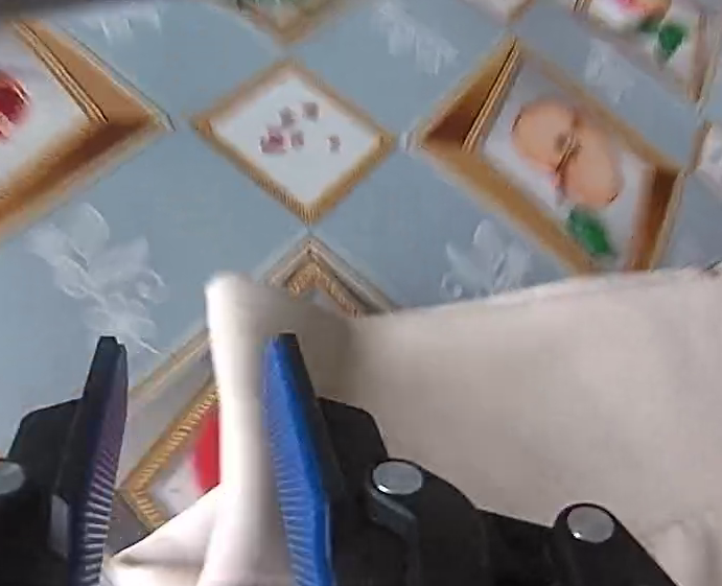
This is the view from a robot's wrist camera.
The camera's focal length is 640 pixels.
point x=698, y=65 observed depth	41.3 centimetres
point x=611, y=387 to point x=558, y=414 dist	2.4 centimetres
camera range to point x=22, y=401	17.8 centimetres
further back: point x=558, y=39 or point x=558, y=414	point x=558, y=39
nearer of point x=475, y=55 and point x=611, y=387	point x=611, y=387
viewer distance to point x=136, y=461	18.3 centimetres
